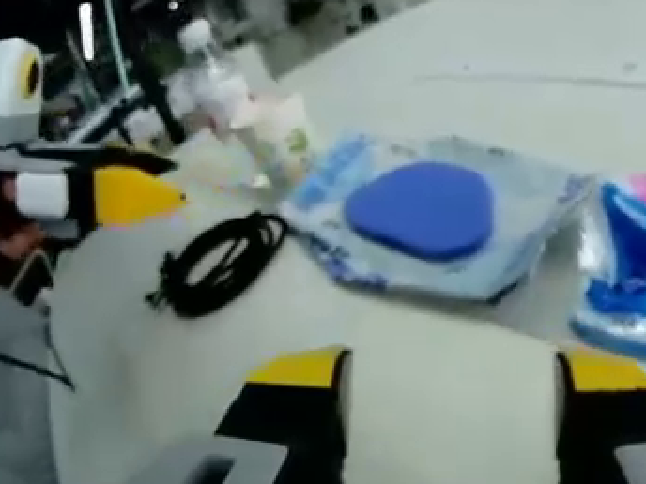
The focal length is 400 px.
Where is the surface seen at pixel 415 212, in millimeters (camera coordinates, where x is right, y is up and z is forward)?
(57, 18, 238)

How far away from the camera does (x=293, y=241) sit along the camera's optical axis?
304 mm

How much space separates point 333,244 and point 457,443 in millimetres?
152

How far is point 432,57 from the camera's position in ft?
1.655

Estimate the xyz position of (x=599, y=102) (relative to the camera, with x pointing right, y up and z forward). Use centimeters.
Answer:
(21.9, 11.1, 24.9)

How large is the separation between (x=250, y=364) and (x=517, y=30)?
1.773ft

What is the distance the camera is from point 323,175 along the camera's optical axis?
1.016 feet

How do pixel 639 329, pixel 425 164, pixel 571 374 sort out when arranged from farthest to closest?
pixel 425 164 → pixel 639 329 → pixel 571 374

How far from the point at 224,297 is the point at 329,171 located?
4.95 inches

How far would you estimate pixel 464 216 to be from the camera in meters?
0.215

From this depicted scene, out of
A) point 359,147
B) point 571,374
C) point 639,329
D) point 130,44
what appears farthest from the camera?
point 130,44

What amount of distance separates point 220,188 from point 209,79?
14.8cm

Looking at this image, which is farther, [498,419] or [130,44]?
[130,44]

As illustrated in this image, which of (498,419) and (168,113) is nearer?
(498,419)

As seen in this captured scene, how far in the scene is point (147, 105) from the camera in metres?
0.818

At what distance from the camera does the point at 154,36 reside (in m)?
4.335

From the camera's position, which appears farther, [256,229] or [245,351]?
[256,229]

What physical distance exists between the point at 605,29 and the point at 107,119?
2.747 ft

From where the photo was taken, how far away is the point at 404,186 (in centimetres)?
26.1

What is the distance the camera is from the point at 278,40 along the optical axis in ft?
14.317

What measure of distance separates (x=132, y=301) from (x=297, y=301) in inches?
8.30

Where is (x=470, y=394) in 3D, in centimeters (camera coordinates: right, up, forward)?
(5.7, -6.7, 15.2)

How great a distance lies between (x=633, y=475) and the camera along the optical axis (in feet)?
0.137
